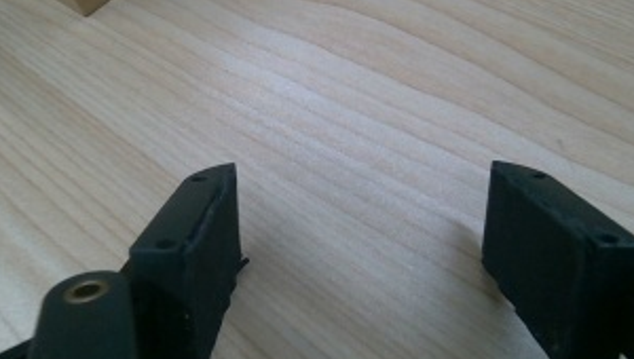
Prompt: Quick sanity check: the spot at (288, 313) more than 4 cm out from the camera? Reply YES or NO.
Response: YES.

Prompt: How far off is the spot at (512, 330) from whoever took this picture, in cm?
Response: 9.9

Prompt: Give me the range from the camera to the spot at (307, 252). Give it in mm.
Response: 108

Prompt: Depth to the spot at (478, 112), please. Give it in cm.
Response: 12.5

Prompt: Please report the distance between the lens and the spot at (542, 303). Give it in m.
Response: 0.073

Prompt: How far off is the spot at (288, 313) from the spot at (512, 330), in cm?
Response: 4.9

